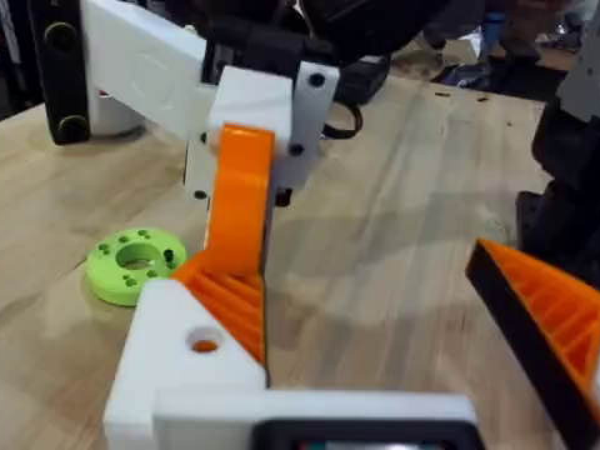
Quick one: the wedge at 231,300 nearer the lens than the holder at 103,278?
(A) Yes
(B) No
A
I need to know: is the point at 478,93 nearer the camera than the point at 200,75 is?
(A) Yes
(B) No
B
I'd like the distance from the camera to the point at 278,125.
(A) 861 mm
(B) 171 mm
(C) 502 mm
(D) 293 mm
B
the depth at the point at 394,420?
(A) 553 mm
(B) 54 mm
(C) 118 mm
(D) 255 mm
C
does the point at 119,231 exceed 570 mm in distance from the camera
(A) No
(B) Yes
A
